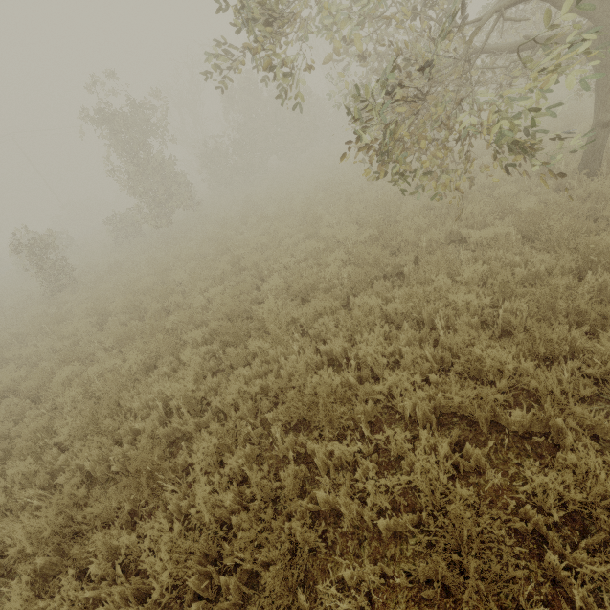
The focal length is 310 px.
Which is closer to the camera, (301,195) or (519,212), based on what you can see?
(519,212)

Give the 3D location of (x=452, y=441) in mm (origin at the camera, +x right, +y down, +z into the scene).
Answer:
(1622, 1506, 3374)

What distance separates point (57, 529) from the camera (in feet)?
12.5

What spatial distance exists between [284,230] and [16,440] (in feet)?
27.7

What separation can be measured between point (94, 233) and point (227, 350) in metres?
32.7

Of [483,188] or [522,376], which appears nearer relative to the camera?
[522,376]

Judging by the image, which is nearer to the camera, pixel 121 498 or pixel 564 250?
pixel 121 498

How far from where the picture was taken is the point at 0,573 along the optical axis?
3.98 meters

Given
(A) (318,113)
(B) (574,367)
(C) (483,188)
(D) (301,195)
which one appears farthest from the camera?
(A) (318,113)

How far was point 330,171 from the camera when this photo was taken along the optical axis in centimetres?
1740

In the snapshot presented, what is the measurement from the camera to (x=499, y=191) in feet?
25.1

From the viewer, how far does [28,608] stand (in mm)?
3235

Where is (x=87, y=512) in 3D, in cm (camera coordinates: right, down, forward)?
(-274, 262, 386)

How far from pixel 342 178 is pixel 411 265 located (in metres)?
9.06

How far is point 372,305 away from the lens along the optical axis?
17.9 ft

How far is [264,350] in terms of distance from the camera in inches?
226

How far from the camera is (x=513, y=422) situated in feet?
11.0

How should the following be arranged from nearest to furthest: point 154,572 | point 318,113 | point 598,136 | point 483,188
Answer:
point 154,572
point 598,136
point 483,188
point 318,113

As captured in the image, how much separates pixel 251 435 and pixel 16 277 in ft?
83.5

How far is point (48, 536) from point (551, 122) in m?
17.1

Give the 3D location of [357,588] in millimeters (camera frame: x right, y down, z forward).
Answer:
(476, 2564, 2771)

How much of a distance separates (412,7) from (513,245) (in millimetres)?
4991

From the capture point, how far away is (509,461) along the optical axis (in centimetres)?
321
